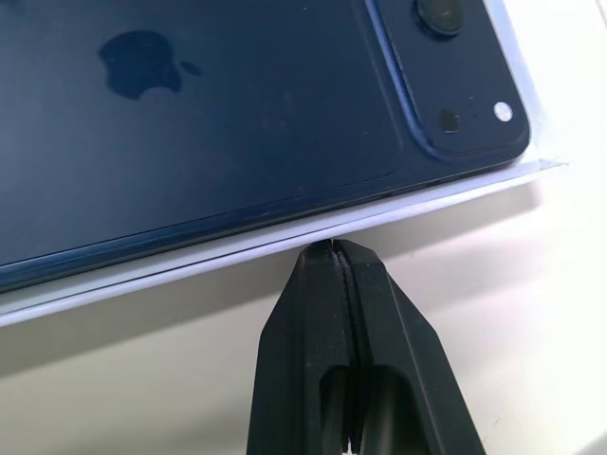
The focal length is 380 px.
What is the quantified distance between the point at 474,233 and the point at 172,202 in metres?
0.102

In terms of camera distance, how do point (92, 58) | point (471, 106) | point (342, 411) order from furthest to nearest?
point (471, 106) > point (92, 58) > point (342, 411)

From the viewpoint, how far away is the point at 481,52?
0.115 meters

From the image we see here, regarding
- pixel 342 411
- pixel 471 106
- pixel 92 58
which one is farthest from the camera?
pixel 471 106

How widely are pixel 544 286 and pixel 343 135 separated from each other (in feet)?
0.322

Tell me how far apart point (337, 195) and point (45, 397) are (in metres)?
0.085

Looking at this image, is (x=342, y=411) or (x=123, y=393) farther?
(x=123, y=393)

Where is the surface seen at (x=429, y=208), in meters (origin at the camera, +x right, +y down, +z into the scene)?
(0.036, -0.005, 0.102)

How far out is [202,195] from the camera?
0.264 feet

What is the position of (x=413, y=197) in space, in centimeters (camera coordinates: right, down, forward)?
(3.1, -0.8, 10.1)

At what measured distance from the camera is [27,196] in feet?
0.241

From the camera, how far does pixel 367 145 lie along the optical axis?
0.312 feet

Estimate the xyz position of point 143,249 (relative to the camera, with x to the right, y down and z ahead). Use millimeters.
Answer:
(-32, 5, 77)

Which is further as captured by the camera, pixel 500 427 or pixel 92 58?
pixel 500 427

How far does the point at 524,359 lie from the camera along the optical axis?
0.123 metres

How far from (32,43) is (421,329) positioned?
0.324 feet

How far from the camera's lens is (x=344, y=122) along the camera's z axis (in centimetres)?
9.5

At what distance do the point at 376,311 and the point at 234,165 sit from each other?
44 millimetres

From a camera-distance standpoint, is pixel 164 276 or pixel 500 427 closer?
pixel 164 276

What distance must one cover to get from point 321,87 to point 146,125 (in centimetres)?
4.4

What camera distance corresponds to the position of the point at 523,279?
0.132m

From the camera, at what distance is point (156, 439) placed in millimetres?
91

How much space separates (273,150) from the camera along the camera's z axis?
87 millimetres
